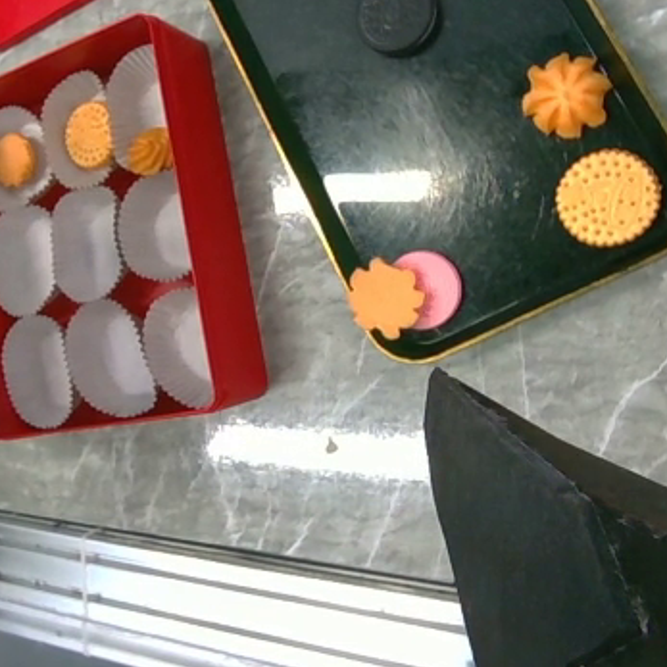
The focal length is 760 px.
Q1. How far does the camera sit from the orange cookie near [610, 191] (centimeters)? Answer in JSON.
A1. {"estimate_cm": 37.9}

Q2. Determine whether the orange cookie near [610, 191] is wider than 9 cm. Answer in JSON.
A2. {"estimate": false}

Q3. Compare the depth of the white paper cup near [114, 383] and the red box near [191, 108]. Which is farther? Answer in JSON.
A3. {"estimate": "white paper cup"}

